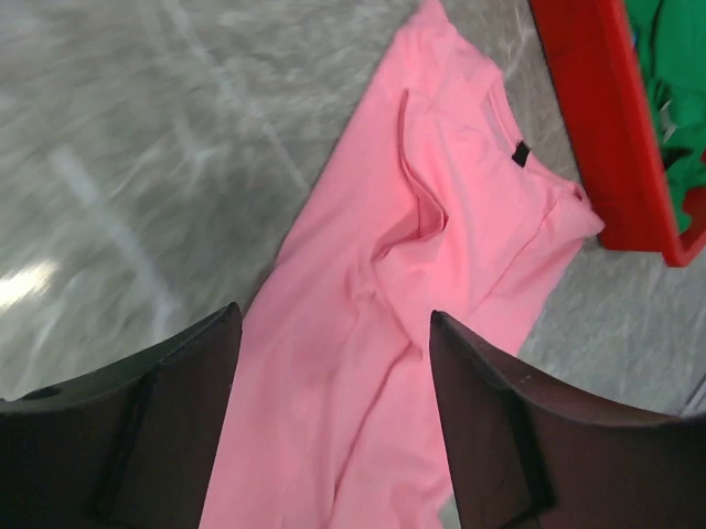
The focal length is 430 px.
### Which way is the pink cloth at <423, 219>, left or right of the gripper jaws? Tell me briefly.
Right, I think.

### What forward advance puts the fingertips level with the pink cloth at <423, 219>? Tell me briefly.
That'd be 158 mm.

